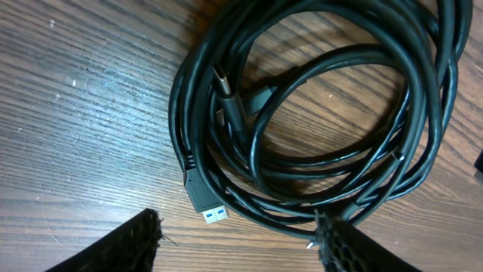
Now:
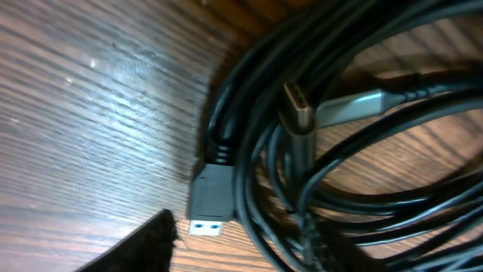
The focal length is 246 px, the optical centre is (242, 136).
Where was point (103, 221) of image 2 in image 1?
[95, 206]
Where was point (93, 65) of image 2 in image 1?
[74, 84]
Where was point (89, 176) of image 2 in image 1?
[80, 168]
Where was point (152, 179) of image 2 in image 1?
[129, 166]
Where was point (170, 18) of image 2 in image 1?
[123, 49]
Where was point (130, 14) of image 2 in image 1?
[96, 49]
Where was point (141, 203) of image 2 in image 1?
[123, 188]
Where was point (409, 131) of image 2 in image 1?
[314, 111]
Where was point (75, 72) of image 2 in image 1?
[61, 90]
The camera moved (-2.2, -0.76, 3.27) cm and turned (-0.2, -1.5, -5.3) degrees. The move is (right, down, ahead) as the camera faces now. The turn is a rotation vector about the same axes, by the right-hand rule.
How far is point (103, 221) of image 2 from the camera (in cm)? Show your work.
In image 1: (95, 206)
Lens distortion: small
With the camera's turn undone = (95, 206) rotated by (0.2, 1.5, 5.3) degrees = (98, 191)
Disparity in y = 191 - 221 = -30 px
Pixels from centre = 191 - 136 = 55 px
Depth = (focal length * move down - pixels from centre * move ahead) / disparity = (246 * (-0.76) - 55 * 3.27) / (-30) = (-186.96 - 179.85) / (-30) = -366.81 / (-30) = 12.2 cm
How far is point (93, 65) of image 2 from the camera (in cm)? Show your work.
In image 1: (74, 84)
Lens distortion: small
With the camera's turn undone = (74, 84) rotated by (0.2, 1.5, 5.3) degrees = (89, 69)
Disparity in x = 89 - 93 = -4 px, too small to triangulate
Depth by eye ~ 7.1 cm
